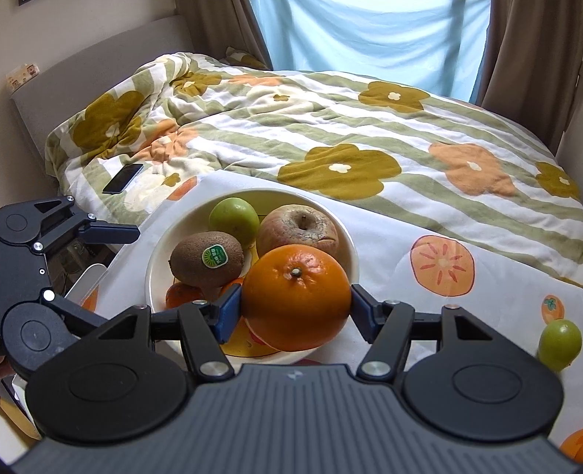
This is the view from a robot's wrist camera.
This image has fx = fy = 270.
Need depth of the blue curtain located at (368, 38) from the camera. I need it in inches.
roughly 43.6 in
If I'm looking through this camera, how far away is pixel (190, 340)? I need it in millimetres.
roughly 71 mm
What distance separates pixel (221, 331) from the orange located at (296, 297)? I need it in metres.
roughly 0.036 m
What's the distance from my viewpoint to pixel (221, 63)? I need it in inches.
roughly 48.4 in
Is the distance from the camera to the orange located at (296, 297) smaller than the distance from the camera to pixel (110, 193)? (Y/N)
Y
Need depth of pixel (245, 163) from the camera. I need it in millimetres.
roughly 718 mm
